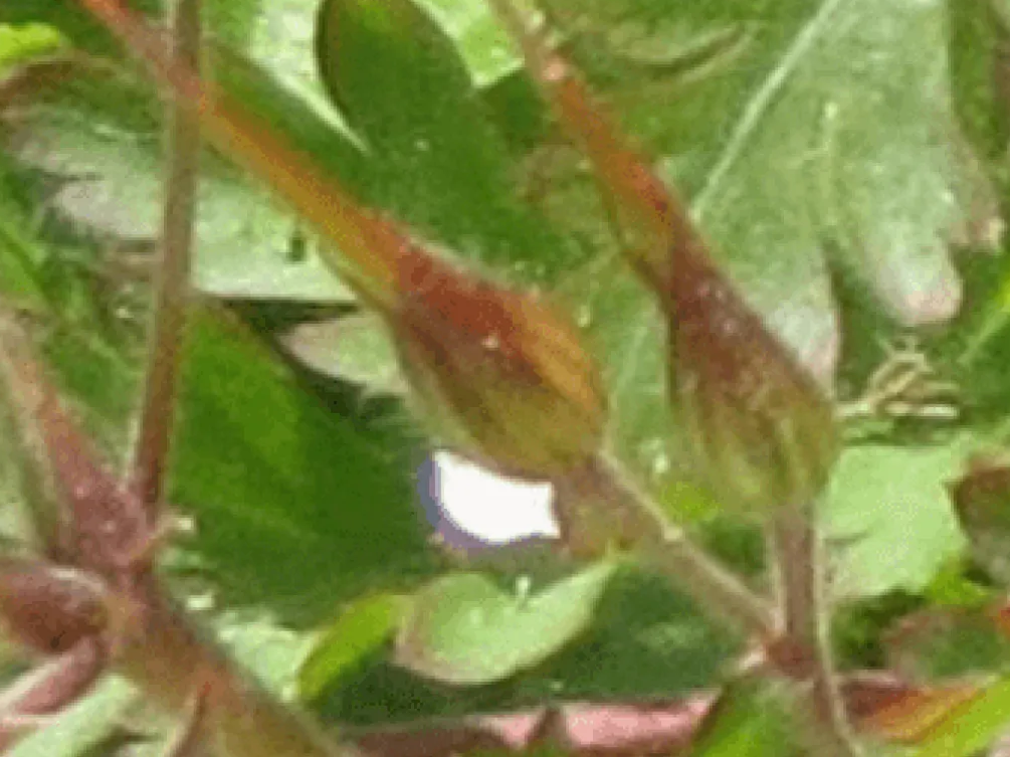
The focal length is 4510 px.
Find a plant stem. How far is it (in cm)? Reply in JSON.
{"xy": [666, 544], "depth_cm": 11.6}
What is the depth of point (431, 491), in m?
0.143
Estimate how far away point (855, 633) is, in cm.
13.9
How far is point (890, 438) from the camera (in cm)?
14.1
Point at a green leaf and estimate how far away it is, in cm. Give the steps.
Location: (138, 190)
Opposite edges: (23, 115), (349, 293)
Apparent span = sqrt((349 - 23)**2 + (293 - 115)**2) = 371 px
Actual span ~ 1.2 cm
Depth = focal length * actual span / apparent span = 4510 * 1.2 / 371 = 14.6 cm
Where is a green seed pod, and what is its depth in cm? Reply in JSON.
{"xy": [744, 395], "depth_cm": 11.2}
